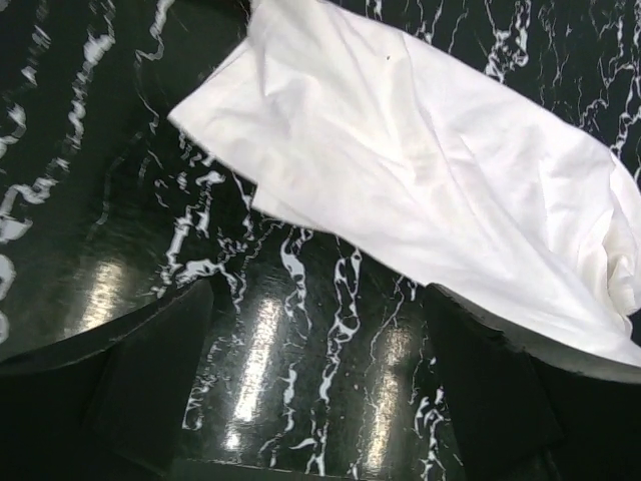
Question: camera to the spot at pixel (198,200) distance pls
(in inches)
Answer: 13.0

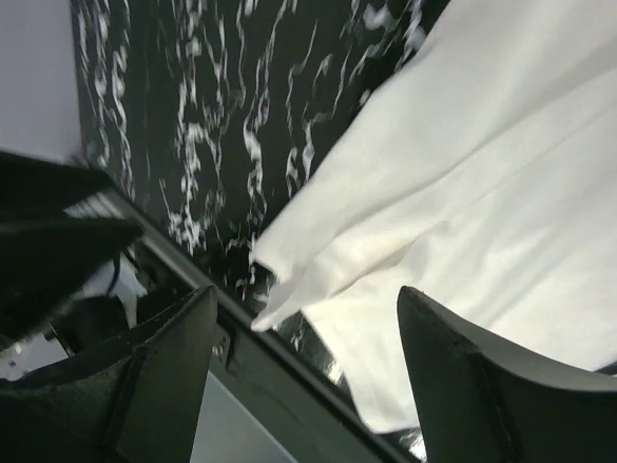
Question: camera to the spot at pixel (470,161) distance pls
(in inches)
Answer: 9.4

